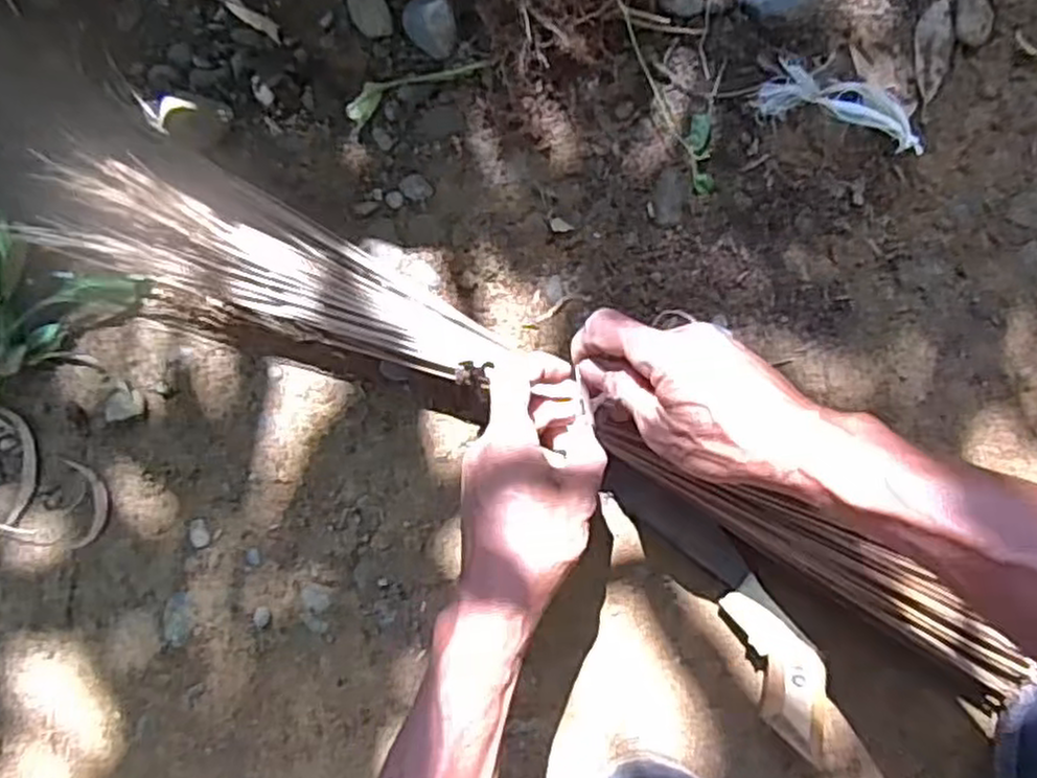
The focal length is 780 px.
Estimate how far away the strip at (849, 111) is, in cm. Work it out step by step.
Endpoints: (752, 100), (922, 145)
Real size ≈ 12.7 cm
Size in the image = √((922 − 752)² + (145 − 100)²) = 176 px
Distance from the camera = focal length × real size / size in the image = 780 × 12.7 / 176 = 56.3 cm
